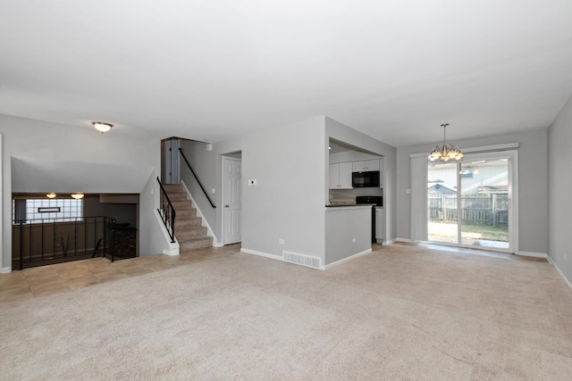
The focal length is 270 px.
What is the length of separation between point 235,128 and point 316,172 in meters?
1.92

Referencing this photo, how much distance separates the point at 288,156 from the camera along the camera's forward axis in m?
5.09

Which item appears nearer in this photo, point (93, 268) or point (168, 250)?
point (93, 268)

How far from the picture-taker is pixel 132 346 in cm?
225

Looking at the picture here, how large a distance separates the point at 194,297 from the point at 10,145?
4.10 metres

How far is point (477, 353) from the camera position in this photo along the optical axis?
7.07 ft

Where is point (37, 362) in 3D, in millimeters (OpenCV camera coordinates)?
(-1858, 1288, 2041)

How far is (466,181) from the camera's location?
6.46m

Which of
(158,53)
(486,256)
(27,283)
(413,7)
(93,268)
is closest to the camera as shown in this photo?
(413,7)

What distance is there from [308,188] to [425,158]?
3885 mm

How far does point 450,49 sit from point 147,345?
3.71 metres

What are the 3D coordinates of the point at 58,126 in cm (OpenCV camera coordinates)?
(-409, -116, 492)

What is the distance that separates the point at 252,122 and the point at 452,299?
4004mm

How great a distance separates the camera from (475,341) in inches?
91.9

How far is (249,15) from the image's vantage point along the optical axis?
203cm

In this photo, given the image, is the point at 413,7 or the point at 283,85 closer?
the point at 413,7

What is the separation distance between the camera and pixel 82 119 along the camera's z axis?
4621mm

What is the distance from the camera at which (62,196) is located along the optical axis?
861 centimetres

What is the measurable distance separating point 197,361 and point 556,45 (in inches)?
157

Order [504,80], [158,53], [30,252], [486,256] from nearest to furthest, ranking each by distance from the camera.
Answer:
[158,53], [504,80], [486,256], [30,252]

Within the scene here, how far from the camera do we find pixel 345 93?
11.7 feet

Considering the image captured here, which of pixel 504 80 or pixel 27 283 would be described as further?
pixel 27 283

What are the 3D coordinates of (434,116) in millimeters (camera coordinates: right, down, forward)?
(2494, -1243, 4582)
